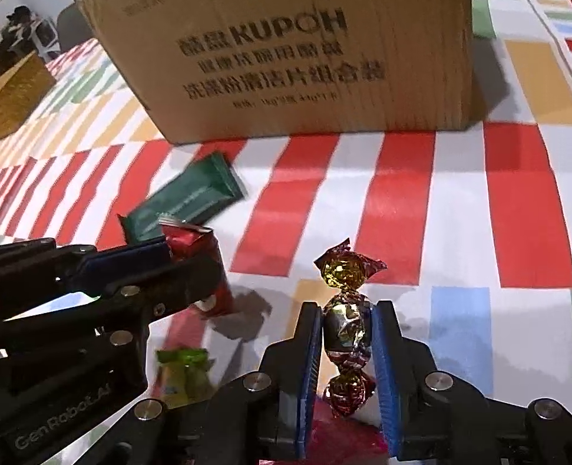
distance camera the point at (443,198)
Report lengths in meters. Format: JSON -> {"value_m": 0.182}
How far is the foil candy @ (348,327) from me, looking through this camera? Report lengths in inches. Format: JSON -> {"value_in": 4.4}
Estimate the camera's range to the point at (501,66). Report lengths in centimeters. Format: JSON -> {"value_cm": 22.2}
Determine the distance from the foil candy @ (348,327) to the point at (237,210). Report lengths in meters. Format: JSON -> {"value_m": 0.133}
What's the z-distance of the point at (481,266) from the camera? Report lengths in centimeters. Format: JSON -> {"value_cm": 15.5}
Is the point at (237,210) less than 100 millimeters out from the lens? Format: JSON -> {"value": false}
